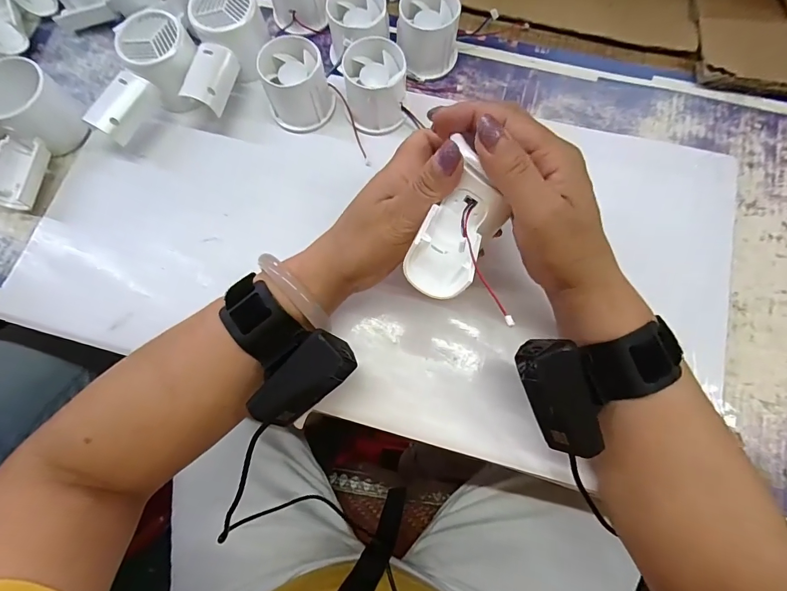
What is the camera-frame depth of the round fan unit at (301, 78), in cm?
33.8
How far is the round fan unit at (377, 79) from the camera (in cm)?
33.6
